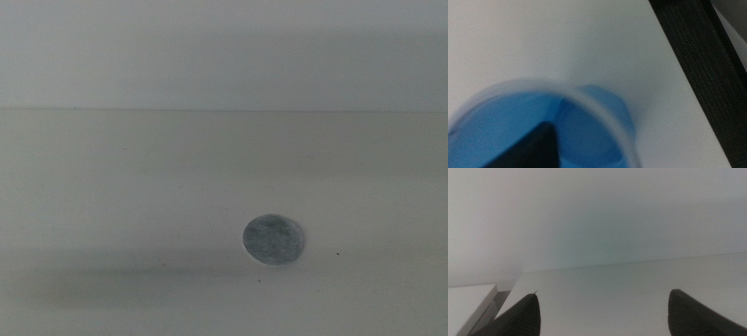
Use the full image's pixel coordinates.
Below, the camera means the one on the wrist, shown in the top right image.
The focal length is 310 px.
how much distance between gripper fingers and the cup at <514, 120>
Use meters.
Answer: About 0.098 m
